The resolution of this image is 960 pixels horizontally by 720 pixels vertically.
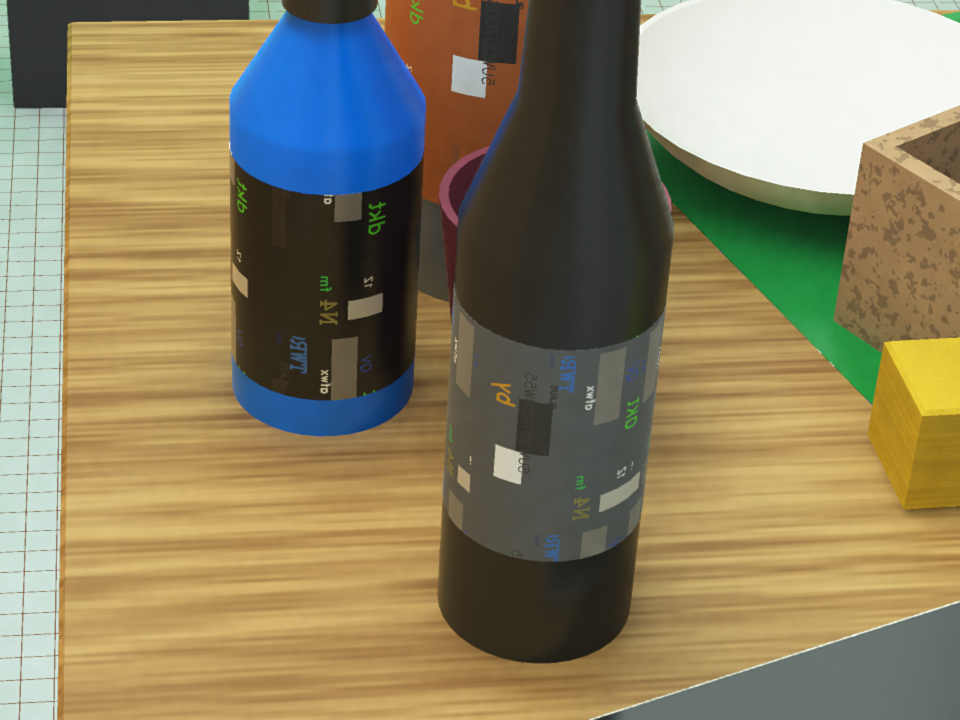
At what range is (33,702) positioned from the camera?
1959mm

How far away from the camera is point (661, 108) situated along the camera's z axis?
0.973 meters

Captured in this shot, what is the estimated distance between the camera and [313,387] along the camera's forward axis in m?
0.796

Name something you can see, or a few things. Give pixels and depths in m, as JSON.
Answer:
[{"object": "bowl", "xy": [791, 89], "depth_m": 1.012}]

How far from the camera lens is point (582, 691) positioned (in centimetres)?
71.4

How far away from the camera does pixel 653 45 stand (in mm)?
991

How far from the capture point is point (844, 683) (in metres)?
0.710

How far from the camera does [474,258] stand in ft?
2.150

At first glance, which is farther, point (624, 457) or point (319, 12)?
point (319, 12)

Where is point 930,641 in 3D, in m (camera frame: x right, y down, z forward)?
(0.136, 0.085, 0.727)

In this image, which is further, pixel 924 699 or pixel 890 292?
pixel 890 292

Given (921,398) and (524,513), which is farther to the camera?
(921,398)

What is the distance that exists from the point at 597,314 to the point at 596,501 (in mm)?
66

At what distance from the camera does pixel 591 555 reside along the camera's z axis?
702mm

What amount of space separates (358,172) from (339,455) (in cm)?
10.3

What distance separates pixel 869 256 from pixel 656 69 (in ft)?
0.556

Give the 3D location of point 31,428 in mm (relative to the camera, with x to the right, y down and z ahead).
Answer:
(-420, 64, 2255)

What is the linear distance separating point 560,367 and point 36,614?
145.8 cm
